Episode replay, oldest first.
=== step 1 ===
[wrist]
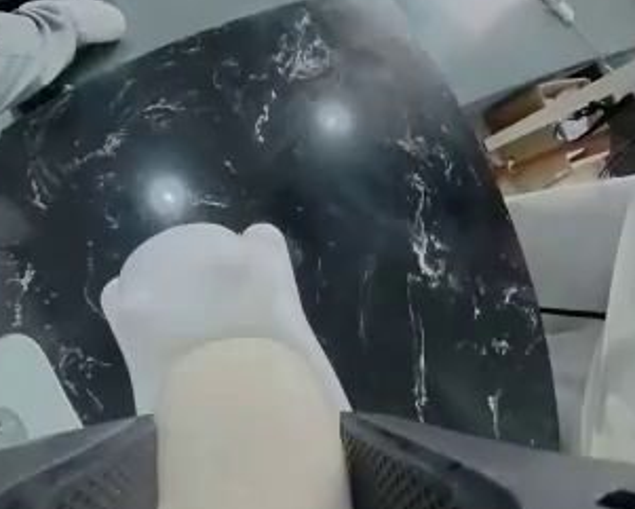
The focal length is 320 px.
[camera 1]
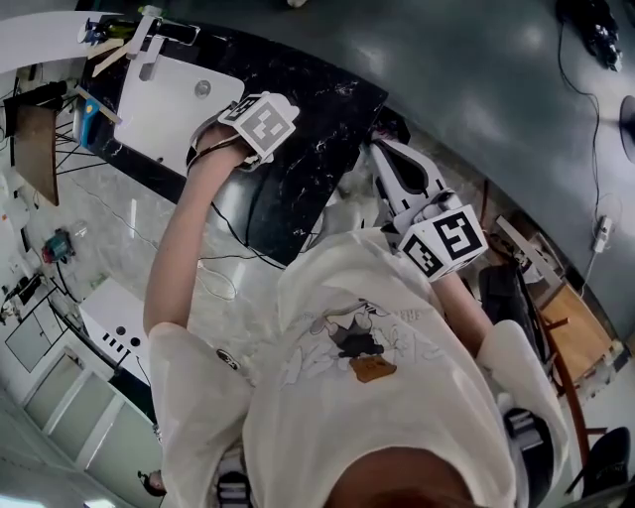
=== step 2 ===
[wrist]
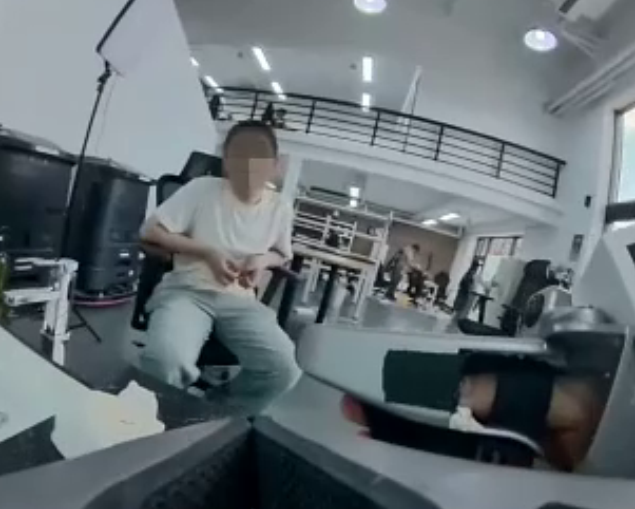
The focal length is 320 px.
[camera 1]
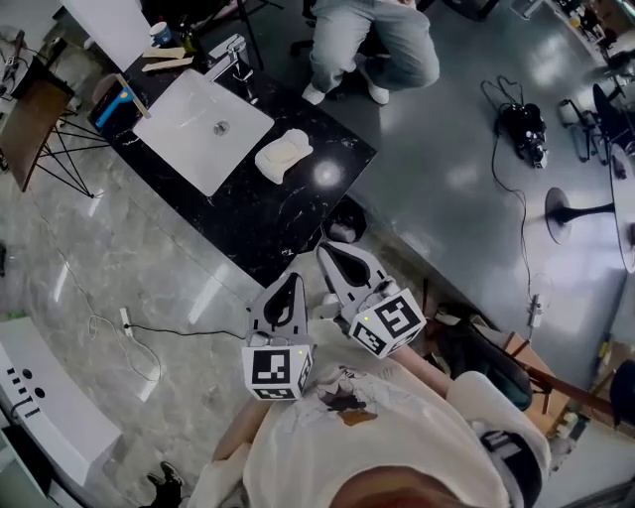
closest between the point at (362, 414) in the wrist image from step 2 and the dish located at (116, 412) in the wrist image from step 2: The point at (362, 414) in the wrist image from step 2.
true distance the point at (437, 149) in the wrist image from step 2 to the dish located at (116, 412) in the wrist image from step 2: 707.3 centimeters.
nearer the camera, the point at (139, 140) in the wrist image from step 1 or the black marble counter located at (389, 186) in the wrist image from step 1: The point at (139, 140) in the wrist image from step 1.
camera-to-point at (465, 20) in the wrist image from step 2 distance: 526.3 centimeters.
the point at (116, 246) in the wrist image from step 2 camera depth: 201.0 centimeters.
